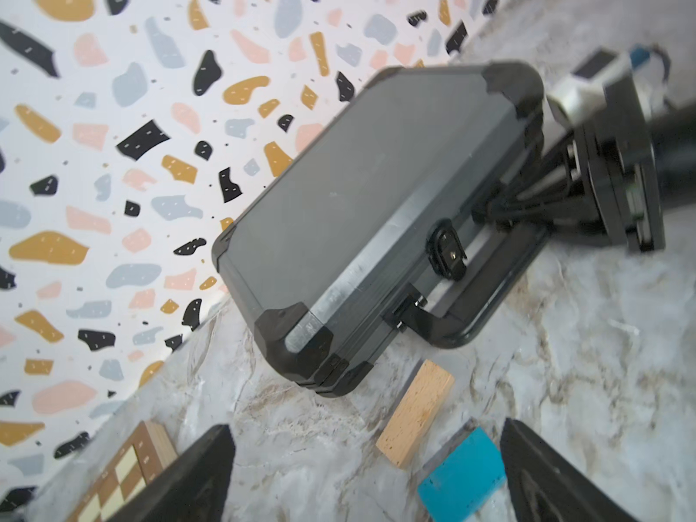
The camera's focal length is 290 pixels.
Prompt: what is distance of the spot at pixel [353, 288] to the camera
Response: about 0.215 metres

Prompt: How far is the spot at pixel [531, 245] from me, looking through this camera?
Response: about 0.209 metres

Prompt: Between the spot at pixel [543, 219] and the spot at pixel [210, 392], how much farther out is the latter?
Response: about 0.154 metres

Prompt: Find the depth of the spot at pixel [468, 399].
Response: about 0.218 metres

